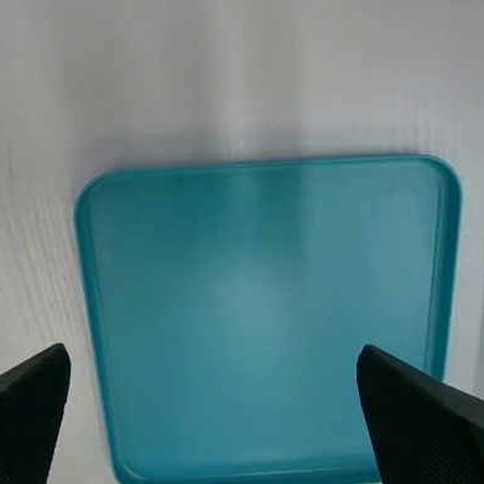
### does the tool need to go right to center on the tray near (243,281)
yes

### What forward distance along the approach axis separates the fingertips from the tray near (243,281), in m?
0.085

